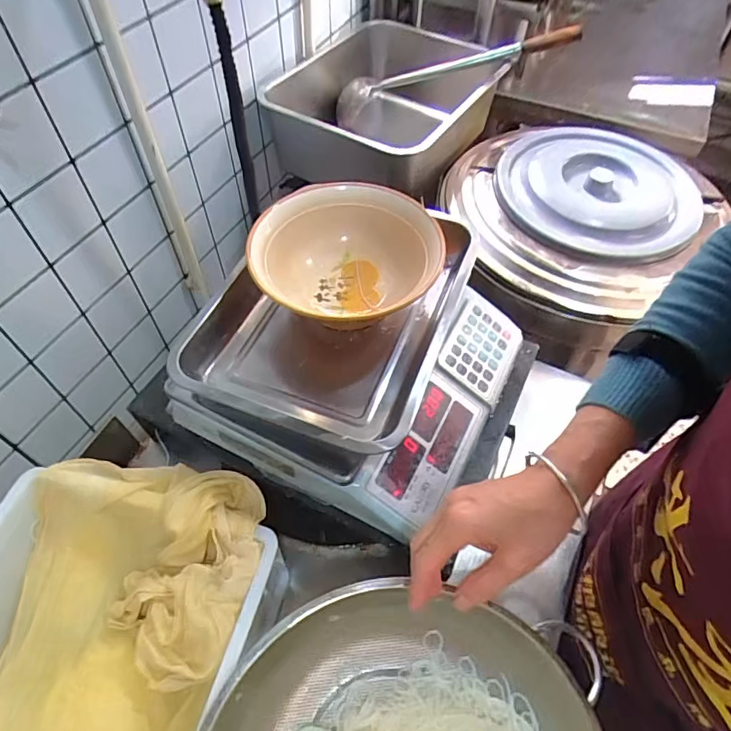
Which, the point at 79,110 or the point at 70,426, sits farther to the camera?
the point at 70,426

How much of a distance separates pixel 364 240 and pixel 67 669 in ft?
1.886

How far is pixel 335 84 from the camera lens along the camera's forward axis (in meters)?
1.043

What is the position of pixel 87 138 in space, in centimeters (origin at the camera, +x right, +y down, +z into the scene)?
(-35.9, -29.3, 64.8)

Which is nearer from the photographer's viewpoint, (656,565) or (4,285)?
(656,565)

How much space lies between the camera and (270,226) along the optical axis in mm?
540

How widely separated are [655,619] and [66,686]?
1.842ft

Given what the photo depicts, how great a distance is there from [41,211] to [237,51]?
18.34 inches

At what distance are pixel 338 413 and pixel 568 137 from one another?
0.727m

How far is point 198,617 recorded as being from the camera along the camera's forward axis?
1.589ft

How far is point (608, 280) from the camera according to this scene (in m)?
0.788

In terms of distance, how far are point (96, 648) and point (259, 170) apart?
0.858m

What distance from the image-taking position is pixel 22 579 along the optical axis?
55.8 cm

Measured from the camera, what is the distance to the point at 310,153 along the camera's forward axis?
3.054ft

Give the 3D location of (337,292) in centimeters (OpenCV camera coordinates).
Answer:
(-3.3, -8.7, 59.3)

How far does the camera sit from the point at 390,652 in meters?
0.508

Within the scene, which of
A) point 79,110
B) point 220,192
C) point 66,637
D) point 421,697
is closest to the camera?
point 421,697

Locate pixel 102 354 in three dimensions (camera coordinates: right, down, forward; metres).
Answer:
(-0.432, -0.018, 0.826)

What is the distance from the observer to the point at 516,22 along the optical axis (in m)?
1.108

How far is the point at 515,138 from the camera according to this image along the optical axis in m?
0.967

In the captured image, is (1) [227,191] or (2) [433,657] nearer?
(2) [433,657]

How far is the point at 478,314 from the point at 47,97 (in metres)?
0.581

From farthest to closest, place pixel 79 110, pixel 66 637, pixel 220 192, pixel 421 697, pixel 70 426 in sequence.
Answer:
1. pixel 220 192
2. pixel 70 426
3. pixel 79 110
4. pixel 66 637
5. pixel 421 697
